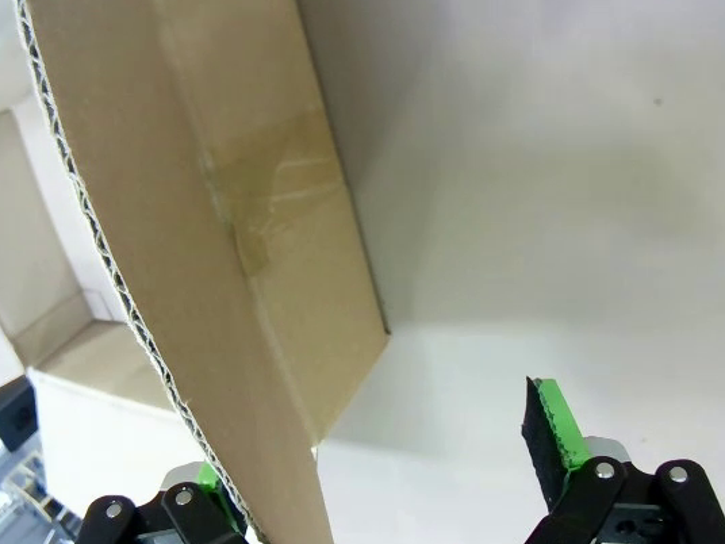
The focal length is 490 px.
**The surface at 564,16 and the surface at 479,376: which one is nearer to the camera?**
The surface at 564,16

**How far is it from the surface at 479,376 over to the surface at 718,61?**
Around 22.2 centimeters

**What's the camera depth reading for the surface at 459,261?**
Around 26.4 centimeters

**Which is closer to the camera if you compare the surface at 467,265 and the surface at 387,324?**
The surface at 467,265

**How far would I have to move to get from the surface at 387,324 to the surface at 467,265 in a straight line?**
Around 7.0 centimeters

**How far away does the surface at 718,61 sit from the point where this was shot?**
Around 15.9 centimeters

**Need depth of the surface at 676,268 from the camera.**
Around 21.0 centimeters

